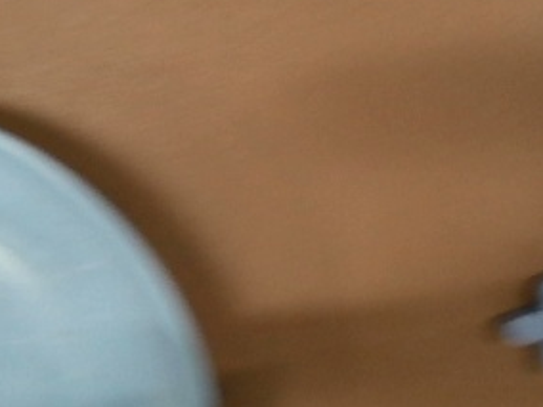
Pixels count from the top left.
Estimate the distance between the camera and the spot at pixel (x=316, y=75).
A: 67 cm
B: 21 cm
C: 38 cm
B

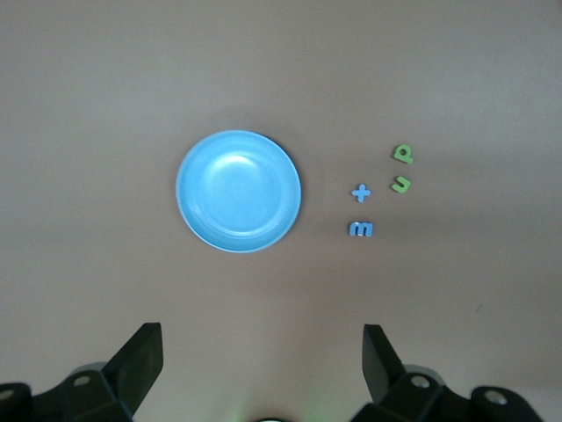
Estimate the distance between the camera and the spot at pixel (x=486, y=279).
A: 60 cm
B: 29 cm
A

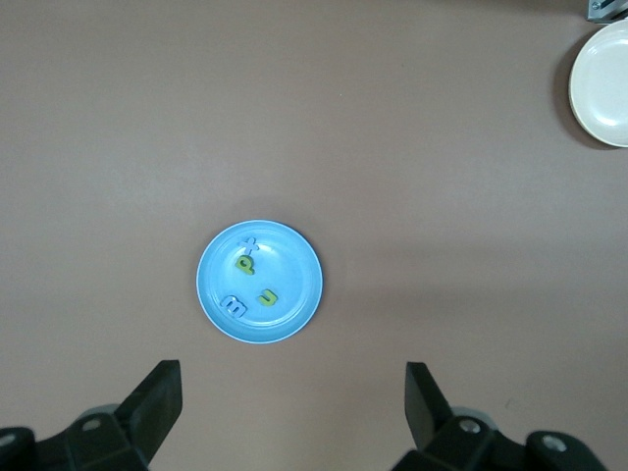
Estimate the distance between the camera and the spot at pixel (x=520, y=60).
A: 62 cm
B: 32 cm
A

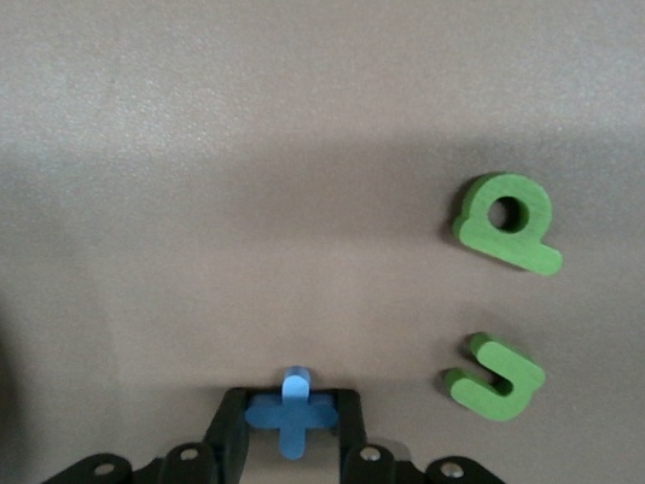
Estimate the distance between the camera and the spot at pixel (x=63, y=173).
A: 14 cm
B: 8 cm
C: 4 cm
A

